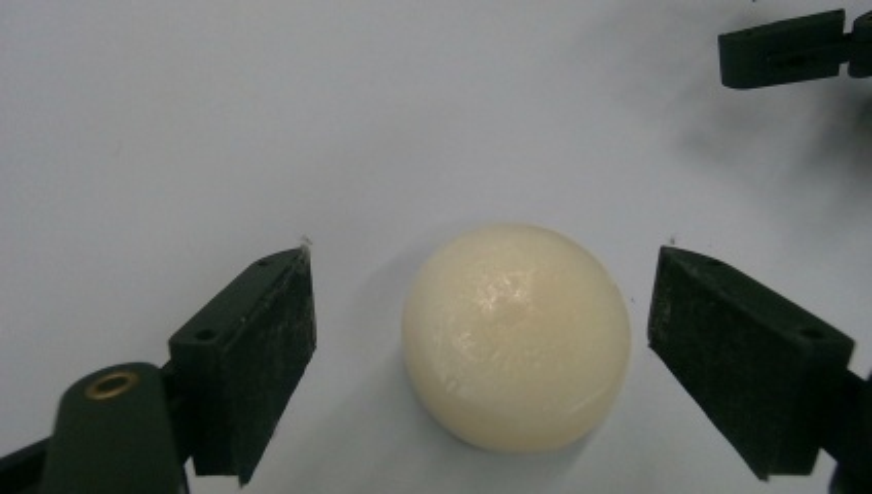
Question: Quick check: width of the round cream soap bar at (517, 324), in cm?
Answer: Approximately 6.3 cm.

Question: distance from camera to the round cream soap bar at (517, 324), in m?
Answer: Approximately 0.123 m.

